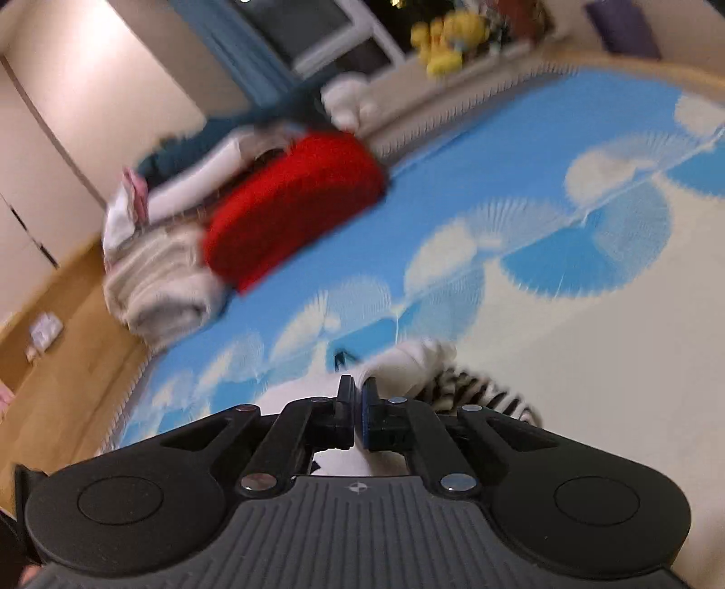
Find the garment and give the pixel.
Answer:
[421,362]

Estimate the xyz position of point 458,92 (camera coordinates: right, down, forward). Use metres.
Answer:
(0.375, -0.798, 1.058)

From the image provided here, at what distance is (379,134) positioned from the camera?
1196mm

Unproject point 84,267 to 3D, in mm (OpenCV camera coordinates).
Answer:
(-1233, -168, 1144)

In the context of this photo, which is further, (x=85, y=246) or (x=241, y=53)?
(x=241, y=53)

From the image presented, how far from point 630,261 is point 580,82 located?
792mm

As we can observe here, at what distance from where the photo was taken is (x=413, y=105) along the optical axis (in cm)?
111.5

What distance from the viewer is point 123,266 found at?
1.065m

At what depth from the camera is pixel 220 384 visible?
70.2 cm

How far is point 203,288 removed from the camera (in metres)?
1.015

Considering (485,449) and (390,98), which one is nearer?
(485,449)

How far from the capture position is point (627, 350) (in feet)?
0.755

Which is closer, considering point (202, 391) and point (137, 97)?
point (202, 391)

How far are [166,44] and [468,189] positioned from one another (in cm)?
164.4

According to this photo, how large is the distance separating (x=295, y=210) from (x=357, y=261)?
10.96 inches

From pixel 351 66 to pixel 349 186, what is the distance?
1480 mm

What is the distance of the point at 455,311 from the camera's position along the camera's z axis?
0.418 meters

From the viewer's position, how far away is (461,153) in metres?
0.790
